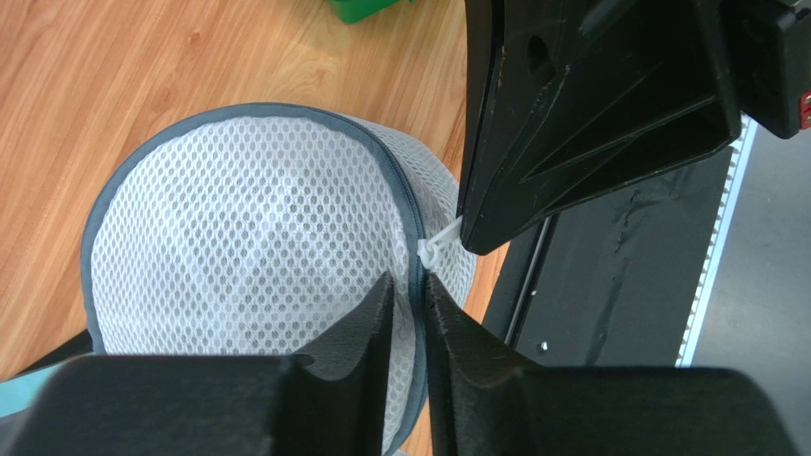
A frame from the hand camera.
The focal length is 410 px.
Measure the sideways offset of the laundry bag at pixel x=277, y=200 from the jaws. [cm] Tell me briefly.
Maybe 4.8 centimetres left.

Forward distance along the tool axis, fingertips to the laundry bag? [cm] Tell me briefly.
2.3 centimetres.

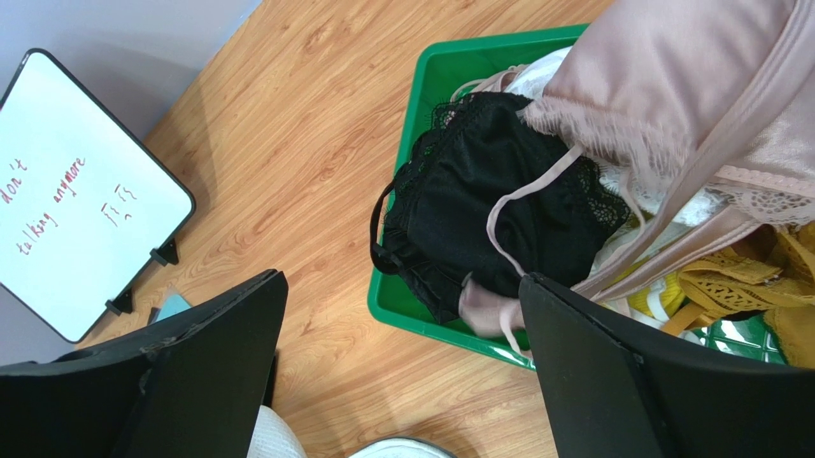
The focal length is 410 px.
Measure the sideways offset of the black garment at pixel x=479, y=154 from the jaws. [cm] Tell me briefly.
Maybe 4.9 centimetres right.

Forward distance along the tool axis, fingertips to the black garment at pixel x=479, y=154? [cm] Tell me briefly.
11.6 centimetres.

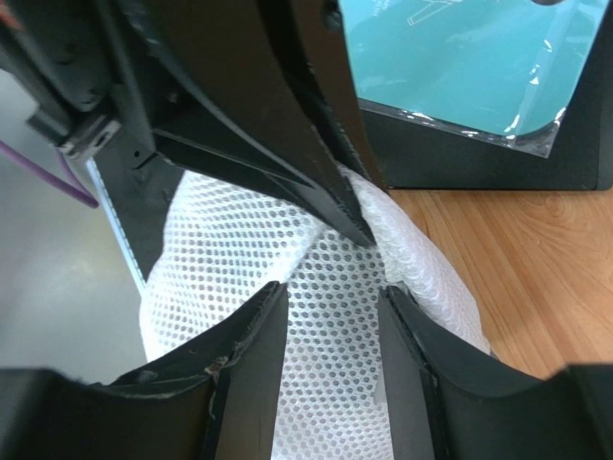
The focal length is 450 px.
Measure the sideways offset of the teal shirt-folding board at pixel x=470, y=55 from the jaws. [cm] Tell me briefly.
Maybe 9.1 centimetres right.

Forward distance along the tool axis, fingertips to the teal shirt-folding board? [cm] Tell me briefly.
20.0 centimetres.

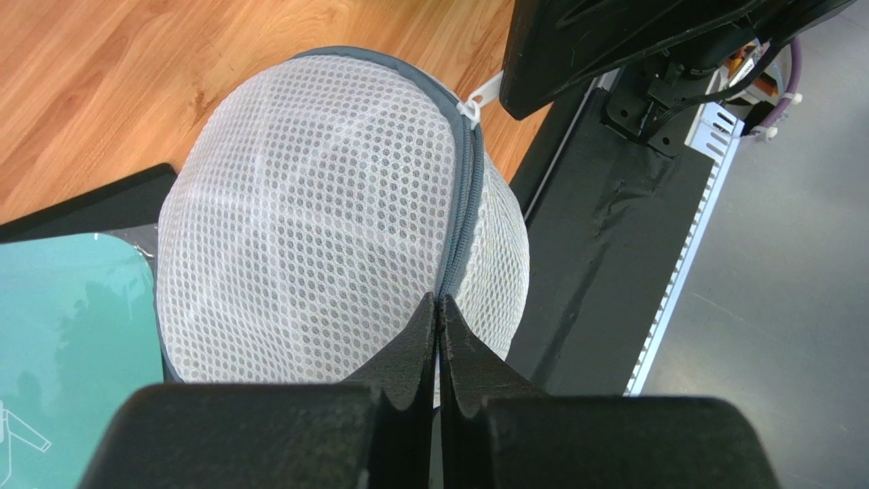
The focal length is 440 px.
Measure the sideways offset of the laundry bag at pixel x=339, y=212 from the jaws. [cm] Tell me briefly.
Maybe 3.6 centimetres left.

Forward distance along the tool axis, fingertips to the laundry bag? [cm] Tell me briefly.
3.1 centimetres.

